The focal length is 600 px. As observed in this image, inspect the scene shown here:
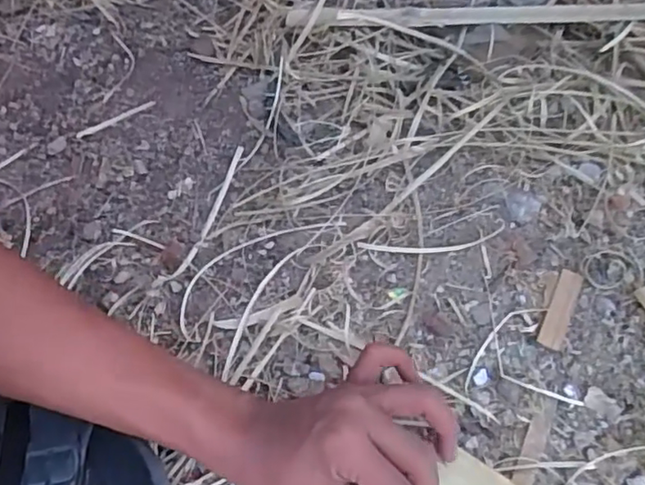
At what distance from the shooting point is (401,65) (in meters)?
0.556

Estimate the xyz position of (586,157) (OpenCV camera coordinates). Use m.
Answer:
(0.221, -0.071, 0.499)

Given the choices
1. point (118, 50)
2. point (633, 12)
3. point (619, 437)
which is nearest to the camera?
point (619, 437)

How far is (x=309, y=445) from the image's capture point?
1.088 ft

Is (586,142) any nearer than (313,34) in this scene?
Yes

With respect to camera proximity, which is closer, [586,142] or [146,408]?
[146,408]

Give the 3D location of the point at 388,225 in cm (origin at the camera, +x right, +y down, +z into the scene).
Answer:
(5.4, -1.4, 48.4)

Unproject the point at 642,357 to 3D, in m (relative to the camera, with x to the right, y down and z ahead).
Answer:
(0.235, 0.084, 0.437)

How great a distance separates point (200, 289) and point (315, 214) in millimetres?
113

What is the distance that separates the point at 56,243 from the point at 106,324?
0.596ft

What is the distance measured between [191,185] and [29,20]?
27.9 cm

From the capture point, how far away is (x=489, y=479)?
366 millimetres

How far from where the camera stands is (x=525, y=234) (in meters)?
0.480

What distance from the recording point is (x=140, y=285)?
46.9cm

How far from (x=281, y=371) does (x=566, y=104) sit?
0.344 m

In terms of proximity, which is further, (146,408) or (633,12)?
(633,12)

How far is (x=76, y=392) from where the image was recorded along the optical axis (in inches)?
13.12

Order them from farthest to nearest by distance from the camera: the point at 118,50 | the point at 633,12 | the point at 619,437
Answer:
1. the point at 118,50
2. the point at 633,12
3. the point at 619,437

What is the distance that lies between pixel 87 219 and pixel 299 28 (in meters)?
0.261

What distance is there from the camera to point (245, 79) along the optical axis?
0.577 m

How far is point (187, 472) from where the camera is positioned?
0.396 meters

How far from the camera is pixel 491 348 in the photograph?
0.437m

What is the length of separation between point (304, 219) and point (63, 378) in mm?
227
